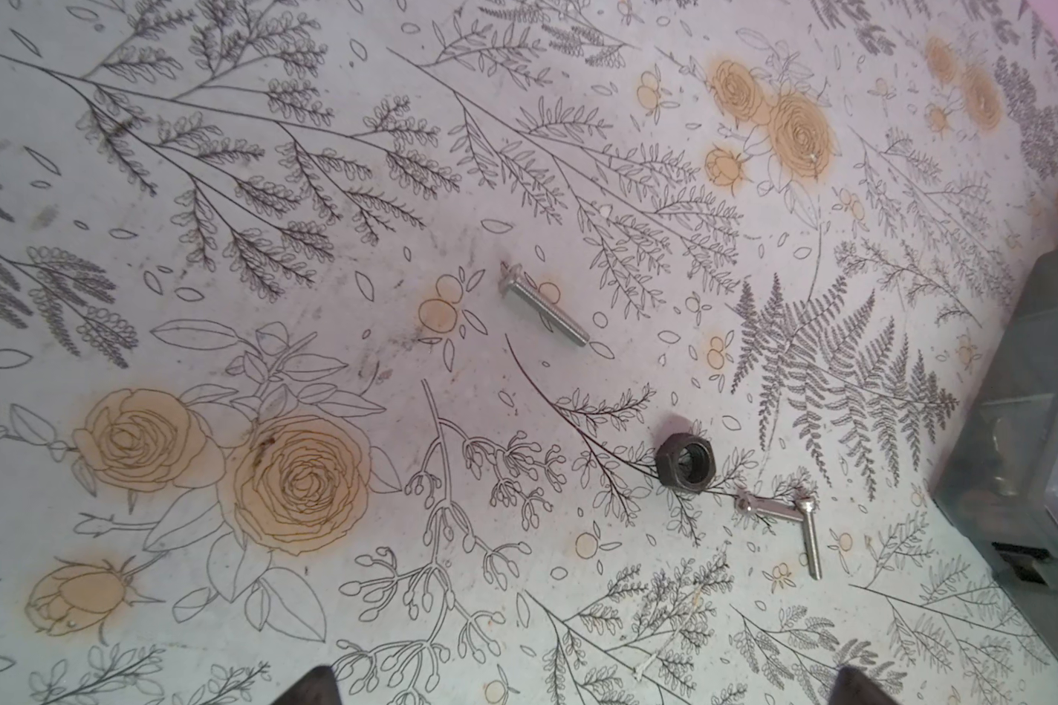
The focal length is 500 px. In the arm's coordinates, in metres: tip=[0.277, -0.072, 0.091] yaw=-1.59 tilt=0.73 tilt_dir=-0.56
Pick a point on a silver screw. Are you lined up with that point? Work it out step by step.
Silver screw: pixel (515, 283)
Going straight down, the gripper lands at: (491, 594)
Gap right in the image ≈ 0.005 m
Gap up in the image ≈ 0.101 m
Image right, in the arm's axes = (cos(yaw), sin(yaw)) = (cos(-1.59), sin(-1.59)) = (-0.019, -1.000)
Image up, in the arm's axes = (-sin(yaw), cos(yaw)) = (1.000, -0.019)
Move = gap right × image right + gap up × image up = 0.005 × (-0.019, -1.000) + 0.101 × (1.000, -0.019) = (0.101, -0.007) m
New position = tip + move = (0.277, -0.072) + (0.101, -0.007) = (0.378, -0.079) m
Distance to move = √(0.101² + (-0.007)²) = 0.101 m
Lined up (within 0.02 m)? 0.101 ≥ 0.02, so no
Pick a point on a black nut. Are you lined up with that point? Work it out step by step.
Black nut: pixel (684, 459)
Going straight down, the gripper lands at: (491, 594)
Gap right in the image ≈ 0.077 m
Gap up in the image ≈ 0.043 m
Image right, in the arm's axes = (cos(yaw), sin(yaw)) = (cos(-1.59), sin(-1.59)) = (-0.019, -1.000)
Image up, in the arm's axes = (-sin(yaw), cos(yaw)) = (1.000, -0.019)
Move = gap right × image right + gap up × image up = 0.077 × (-0.019, -1.000) + 0.043 × (1.000, -0.019) = (0.042, -0.078) m
New position = tip + move = (0.277, -0.072) + (0.042, -0.078) = (0.319, -0.150) m
Distance to move = √(0.042² + (-0.078)²) = 0.089 m
Lined up (within 0.02 m)? 0.089 ≥ 0.02, so no
